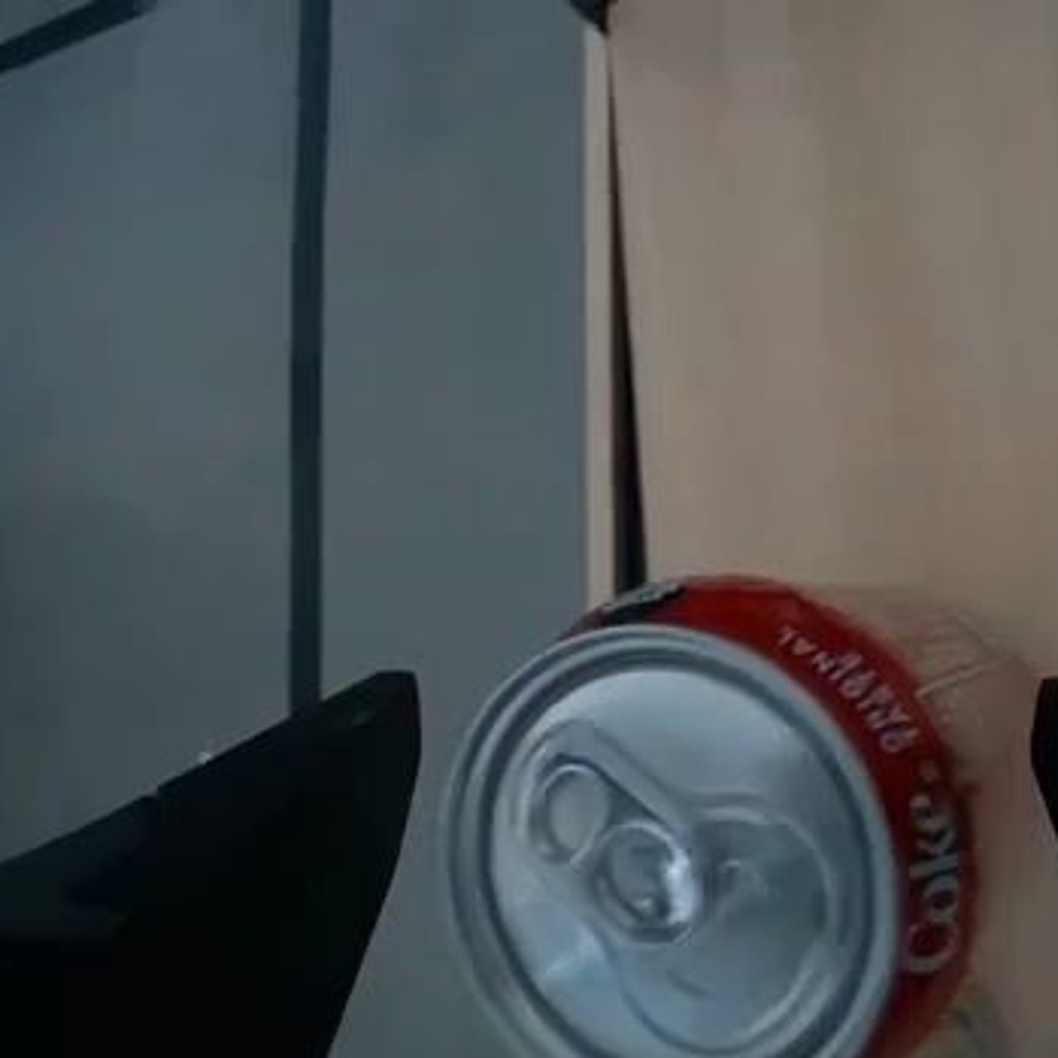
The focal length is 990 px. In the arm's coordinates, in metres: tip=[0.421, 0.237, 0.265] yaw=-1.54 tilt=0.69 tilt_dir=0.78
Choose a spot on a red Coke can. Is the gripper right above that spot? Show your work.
Red Coke can: pixel (716, 835)
Spot straight below the gripper: (740, 724)
Gap right in the image ~ 0.002 m
Gap up in the image ~ -0.011 m
Image right, in the arm's axes = (cos(yaw), sin(yaw)) = (cos(-1.54), sin(-1.54)) = (0.031, -1.000)
Image up, in the arm's axes = (-sin(yaw), cos(yaw)) = (1.000, 0.031)
Move = gap right * image right + gap up * image up = 0.002 * (0.031, -1.000) + (-0.011) * (1.000, 0.031) = (-0.011, -0.002) m
New position = tip + move = (0.421, 0.237) + (-0.011, -0.002) = (0.410, 0.235) m
Length of the move = sqrt((-0.011)**2 + (-0.002)**2) = 0.011 m
Lined up (within 0.02 m)? 0.011 < 0.02, so yes
